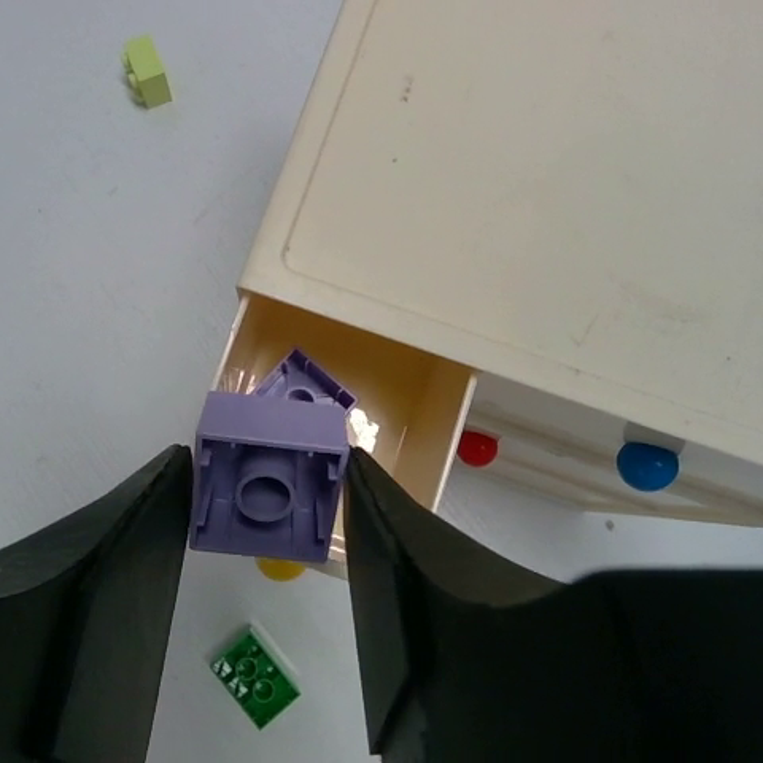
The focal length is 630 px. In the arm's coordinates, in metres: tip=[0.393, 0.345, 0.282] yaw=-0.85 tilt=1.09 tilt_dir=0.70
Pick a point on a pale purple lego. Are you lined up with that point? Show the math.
Pale purple lego: at (272, 453)
Where the gripper would land, going straight down: (266, 460)
Offset right in the picture: about 0.001 m
Offset up in the picture: about 0.001 m
Picture right, in the arm's axes = (cos(yaw), sin(yaw)) = (cos(-0.85), sin(-0.85)) = (0.660, -0.751)
Picture up, in the arm's axes = (-sin(yaw), cos(yaw)) = (0.751, 0.660)
Move = offset right * picture right + offset up * picture up = 0.001 * (0.660, -0.751) + 0.001 * (0.751, 0.660) = (0.001, 0.000) m
Target = tip + move = (0.393, 0.345) + (0.001, 0.000) = (0.394, 0.345) m
Distance to move = sqrt(0.001^2 + 0.000^2) = 0.001 m
Lined up (within 0.02 m)? 0.001 < 0.02, so yes
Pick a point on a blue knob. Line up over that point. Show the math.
Blue knob: at (647, 468)
Where the gripper would land, going straight down: (266, 460)
Offset right in the picture: about 0.130 m
Offset up in the picture: about 0.004 m
Picture right, in the arm's axes = (cos(yaw), sin(yaw)) = (cos(-0.85), sin(-0.85)) = (0.660, -0.751)
Picture up, in the arm's axes = (-sin(yaw), cos(yaw)) = (0.751, 0.660)
Move = offset right * picture right + offset up * picture up = 0.130 * (0.660, -0.751) + 0.004 * (0.751, 0.660) = (0.089, -0.095) m
Target = tip + move = (0.393, 0.345) + (0.089, -0.095) = (0.482, 0.250) m
Distance to move = sqrt(0.089^2 + (-0.095)^2) = 0.130 m
Lined up already (within 0.02 m)? 0.130 >= 0.02, so no
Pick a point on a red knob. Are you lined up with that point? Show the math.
Red knob: at (477, 449)
Where the gripper would land, going straight down: (266, 460)
Offset right in the picture: about 0.098 m
Offset up in the picture: about 0.019 m
Picture right, in the arm's axes = (cos(yaw), sin(yaw)) = (cos(-0.85), sin(-0.85)) = (0.660, -0.751)
Picture up, in the arm's axes = (-sin(yaw), cos(yaw)) = (0.751, 0.660)
Move = offset right * picture right + offset up * picture up = 0.098 * (0.660, -0.751) + 0.019 * (0.751, 0.660) = (0.079, -0.061) m
Target = tip + move = (0.393, 0.345) + (0.079, -0.061) = (0.472, 0.284) m
Distance to move = sqrt(0.079^2 + (-0.061)^2) = 0.100 m
Lined up (within 0.02 m)? 0.100 >= 0.02, so no
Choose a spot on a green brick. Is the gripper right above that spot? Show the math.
Green brick: at (248, 671)
Where the gripper would land, going straight down: (266, 460)
Offset right in the picture: about -0.010 m
Offset up in the picture: about -0.103 m
Picture right, in the arm's axes = (cos(yaw), sin(yaw)) = (cos(-0.85), sin(-0.85)) = (0.660, -0.751)
Picture up, in the arm's axes = (-sin(yaw), cos(yaw)) = (0.751, 0.660)
Move = offset right * picture right + offset up * picture up = -0.010 * (0.660, -0.751) + (-0.103) * (0.751, 0.660) = (-0.084, -0.060) m
Target = tip + move = (0.393, 0.345) + (-0.084, -0.060) = (0.309, 0.285) m
Distance to move = sqrt((-0.084)^2 + (-0.060)^2) = 0.103 m
Lined up (within 0.02 m)? 0.103 >= 0.02, so no
